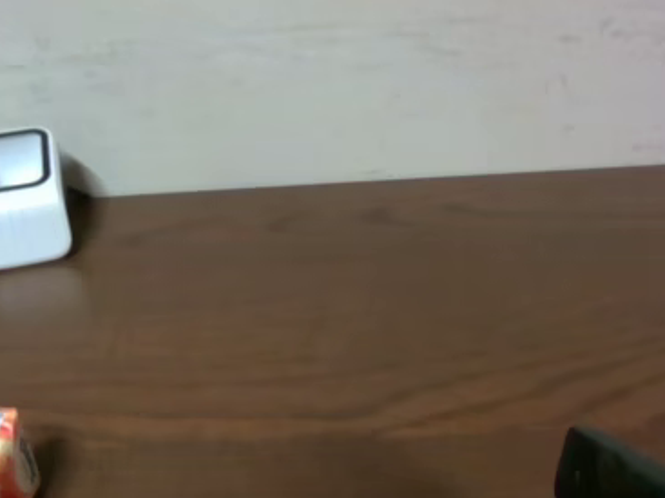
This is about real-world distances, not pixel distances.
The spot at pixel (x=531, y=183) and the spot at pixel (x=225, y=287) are 0.32 m apart.
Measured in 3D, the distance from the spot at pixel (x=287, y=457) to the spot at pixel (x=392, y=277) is 0.18 m.
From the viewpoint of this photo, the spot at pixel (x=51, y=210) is 0.45 m away.
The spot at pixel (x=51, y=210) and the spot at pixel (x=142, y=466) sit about 0.25 m from each other.
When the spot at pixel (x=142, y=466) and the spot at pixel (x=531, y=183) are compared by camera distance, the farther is the spot at pixel (x=531, y=183).
